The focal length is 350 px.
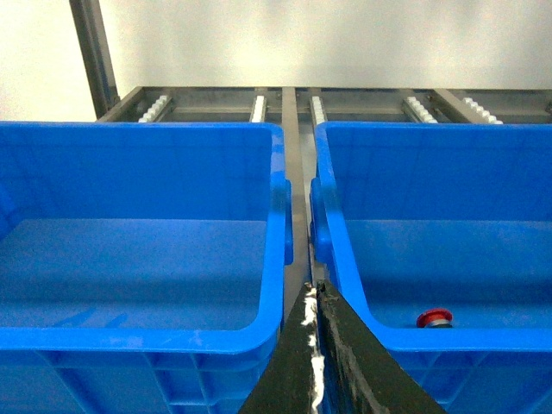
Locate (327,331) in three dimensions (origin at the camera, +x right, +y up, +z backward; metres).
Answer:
(0.011, -0.030, -0.089)

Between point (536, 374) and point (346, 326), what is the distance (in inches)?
8.89

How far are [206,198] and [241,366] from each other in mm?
320

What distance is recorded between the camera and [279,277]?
23.8 centimetres

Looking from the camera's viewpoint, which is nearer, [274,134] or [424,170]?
[274,134]

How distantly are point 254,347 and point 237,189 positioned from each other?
31.8cm

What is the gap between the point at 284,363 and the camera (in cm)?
6.8

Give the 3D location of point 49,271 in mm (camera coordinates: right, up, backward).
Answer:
(-308, -74, -455)

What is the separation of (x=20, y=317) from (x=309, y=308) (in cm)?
45.8

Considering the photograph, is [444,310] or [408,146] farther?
[408,146]

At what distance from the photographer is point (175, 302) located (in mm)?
419

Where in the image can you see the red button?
(433,318)

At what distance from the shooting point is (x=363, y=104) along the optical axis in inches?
41.32

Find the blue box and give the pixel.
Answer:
(448, 341)

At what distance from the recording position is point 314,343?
0.077 meters

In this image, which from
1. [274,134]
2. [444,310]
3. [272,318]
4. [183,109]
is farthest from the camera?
[183,109]

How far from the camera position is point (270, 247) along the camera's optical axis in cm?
26.3

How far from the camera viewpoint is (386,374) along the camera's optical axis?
66 millimetres

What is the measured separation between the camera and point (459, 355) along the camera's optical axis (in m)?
0.208
